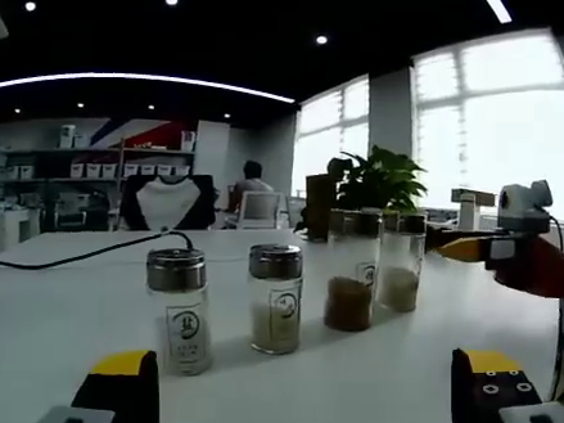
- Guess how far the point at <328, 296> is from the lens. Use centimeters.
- Approximately 26.5 centimeters.
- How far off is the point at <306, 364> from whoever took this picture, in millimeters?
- 187 millimeters or so.
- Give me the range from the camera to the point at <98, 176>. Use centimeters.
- Close to 402.7 centimeters.
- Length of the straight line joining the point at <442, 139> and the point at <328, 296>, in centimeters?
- I'd say 255.9 centimeters.
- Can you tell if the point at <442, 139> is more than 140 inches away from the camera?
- Nope
